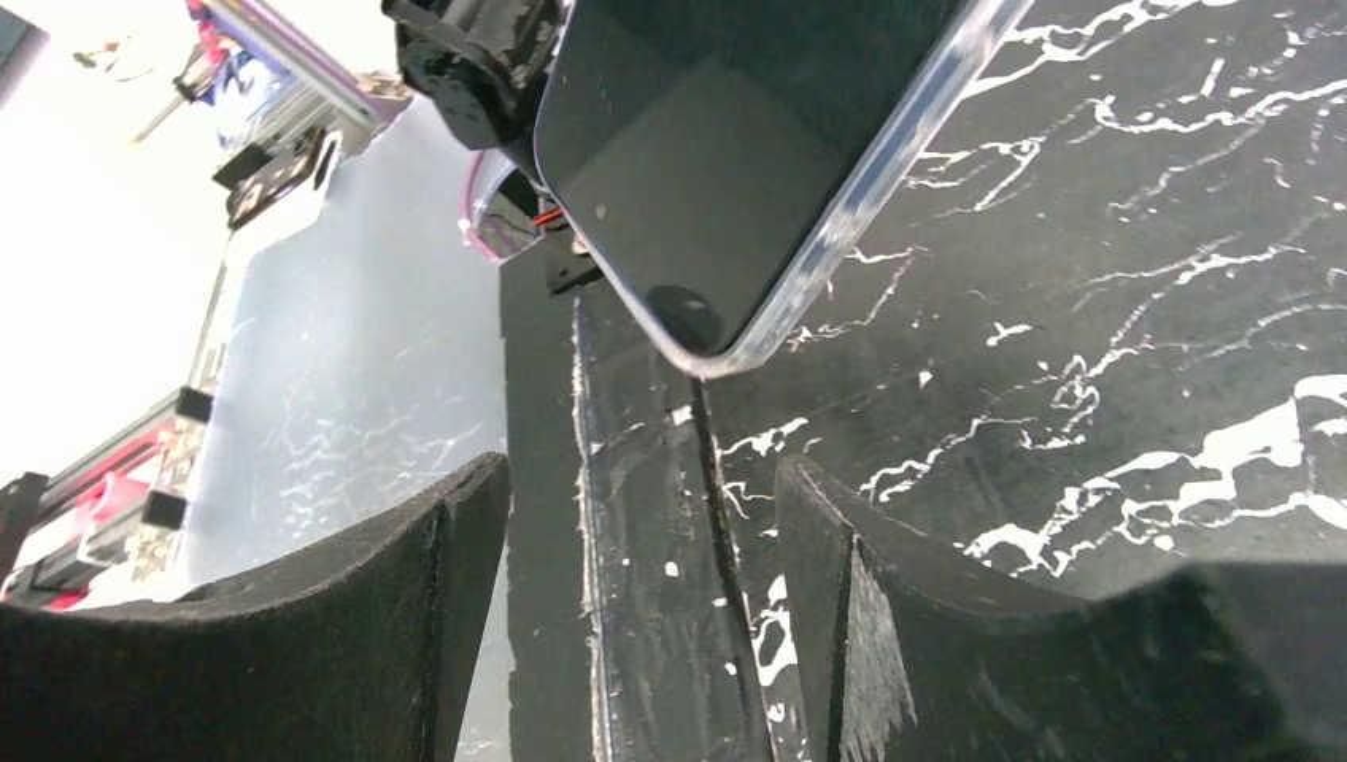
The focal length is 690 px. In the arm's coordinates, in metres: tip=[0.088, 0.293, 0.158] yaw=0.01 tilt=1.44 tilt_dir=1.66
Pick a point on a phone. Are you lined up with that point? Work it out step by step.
Phone: pixel (741, 118)
Where the gripper would land if lowered vertically: (858, 604)
Offset right in the picture ≈ 0.051 m (measured in the arm's xy plane; from this camera angle, the point appears left of the landing spot)
Offset up in the picture ≈ 0.029 m
Picture right, in the arm's axes = (cos(yaw), sin(yaw)) = (cos(0.01), sin(0.01)) = (1.000, 0.010)
Picture up, in the arm's axes = (-sin(yaw), cos(yaw)) = (-0.010, 1.000)
Move = offset right × picture right + offset up × picture up = 0.051 × (1.000, 0.010) + 0.029 × (-0.010, 1.000) = (0.051, 0.030) m
Goal = tip + move = (0.088, 0.293) + (0.051, 0.030) = (0.139, 0.323) m
Length of the move = √(0.051² + 0.030²) = 0.059 m
Lined up (within 0.02 m)? 0.059 ≥ 0.02, so no
